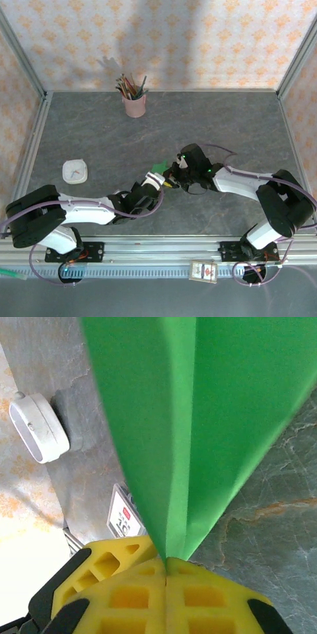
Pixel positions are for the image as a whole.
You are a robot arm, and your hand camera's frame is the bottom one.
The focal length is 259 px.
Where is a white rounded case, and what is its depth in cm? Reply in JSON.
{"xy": [36, 426], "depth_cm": 32.5}
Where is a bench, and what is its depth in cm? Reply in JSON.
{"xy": [310, 516], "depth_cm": 11.6}
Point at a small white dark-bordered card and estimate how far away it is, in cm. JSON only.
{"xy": [122, 516], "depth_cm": 26.8}
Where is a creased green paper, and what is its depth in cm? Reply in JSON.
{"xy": [205, 416], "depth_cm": 12.5}
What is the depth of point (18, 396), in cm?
33.0
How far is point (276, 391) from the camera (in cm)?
10.6
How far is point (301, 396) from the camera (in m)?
0.101
